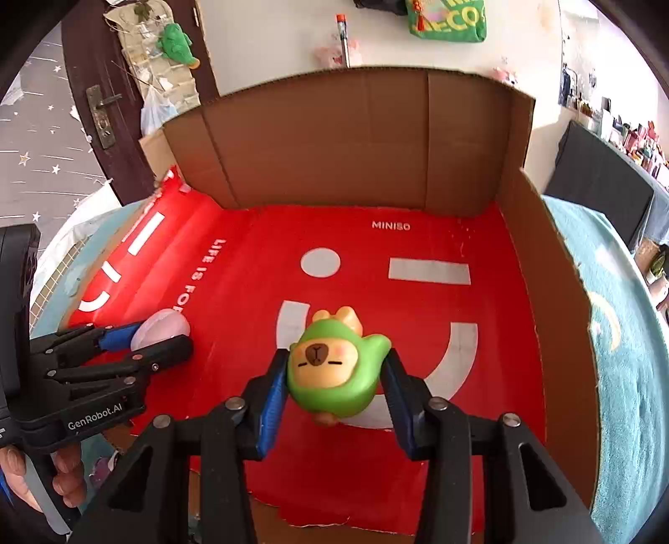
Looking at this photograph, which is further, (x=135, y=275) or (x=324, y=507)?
(x=135, y=275)

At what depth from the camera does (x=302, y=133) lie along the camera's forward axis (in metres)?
0.195

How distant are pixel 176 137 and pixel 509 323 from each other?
0.360m

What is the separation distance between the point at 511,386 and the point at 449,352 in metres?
0.047

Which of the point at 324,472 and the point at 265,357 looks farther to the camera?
the point at 265,357

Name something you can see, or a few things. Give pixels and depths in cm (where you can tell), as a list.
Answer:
- open cardboard box (356, 138): 19.0 cm
- green capybara toy (334, 374): 9.1 cm
- teal cloth (618, 376)
- dark door (109, 125)

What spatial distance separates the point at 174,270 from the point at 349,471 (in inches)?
9.39

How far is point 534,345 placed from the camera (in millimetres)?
113

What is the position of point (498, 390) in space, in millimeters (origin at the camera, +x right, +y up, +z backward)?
(96, -59, -121)

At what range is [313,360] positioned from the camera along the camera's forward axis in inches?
3.73

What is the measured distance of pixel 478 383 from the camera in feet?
0.429

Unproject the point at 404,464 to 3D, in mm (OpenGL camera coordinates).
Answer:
(37, -94, -112)

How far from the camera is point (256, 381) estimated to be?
3.53 inches

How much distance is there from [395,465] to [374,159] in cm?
22.7

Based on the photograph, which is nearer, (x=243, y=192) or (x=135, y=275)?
(x=135, y=275)

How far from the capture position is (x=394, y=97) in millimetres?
152

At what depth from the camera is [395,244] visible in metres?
0.213

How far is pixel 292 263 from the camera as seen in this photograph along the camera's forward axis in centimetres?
21.2
